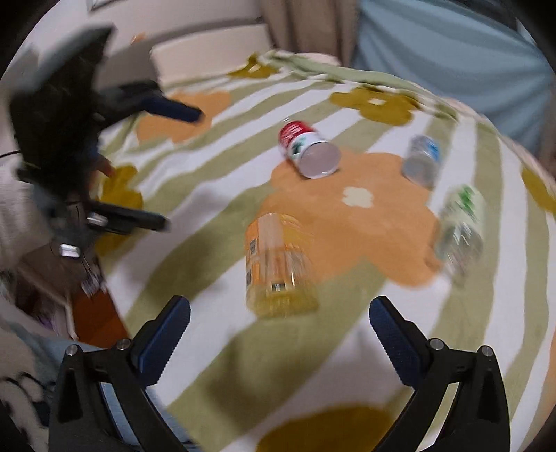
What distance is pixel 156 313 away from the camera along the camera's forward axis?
0.189 metres

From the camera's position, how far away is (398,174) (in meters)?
0.283

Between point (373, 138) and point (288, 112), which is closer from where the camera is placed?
point (373, 138)

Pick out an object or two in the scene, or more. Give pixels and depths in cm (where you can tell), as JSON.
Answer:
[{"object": "striped flower blanket", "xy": [365, 341], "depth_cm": 15.5}, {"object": "clear orange-labelled cup", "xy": [276, 264]}]

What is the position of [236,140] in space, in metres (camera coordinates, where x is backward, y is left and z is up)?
(-0.382, 0.083, 0.189)

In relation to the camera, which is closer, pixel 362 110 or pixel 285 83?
pixel 362 110

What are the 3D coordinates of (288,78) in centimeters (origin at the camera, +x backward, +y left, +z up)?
(-59.6, -3.5, 55.7)

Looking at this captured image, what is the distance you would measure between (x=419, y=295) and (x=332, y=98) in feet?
1.720

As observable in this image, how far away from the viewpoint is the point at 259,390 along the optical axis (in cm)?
14.1

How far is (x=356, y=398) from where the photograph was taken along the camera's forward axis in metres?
0.125

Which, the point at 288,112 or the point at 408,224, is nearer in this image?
the point at 408,224

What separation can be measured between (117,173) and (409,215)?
542 millimetres

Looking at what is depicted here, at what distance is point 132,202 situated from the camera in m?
0.306

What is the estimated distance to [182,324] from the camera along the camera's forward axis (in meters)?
0.095

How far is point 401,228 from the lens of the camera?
0.221 metres

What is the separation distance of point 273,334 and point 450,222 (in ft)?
0.669

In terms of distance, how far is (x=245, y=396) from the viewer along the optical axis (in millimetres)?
139

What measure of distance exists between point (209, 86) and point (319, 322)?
0.765 metres
